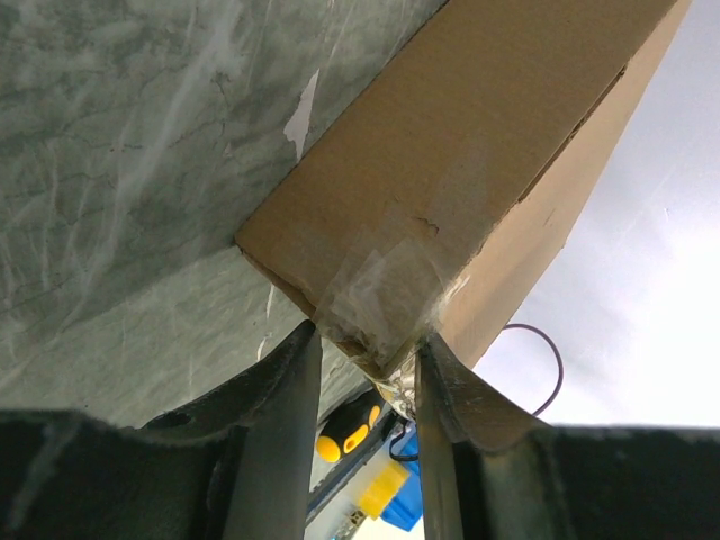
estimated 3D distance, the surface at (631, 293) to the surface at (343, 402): 58 centimeters
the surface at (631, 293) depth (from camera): 74 centimeters
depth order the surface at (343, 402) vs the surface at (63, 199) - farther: the surface at (343, 402)
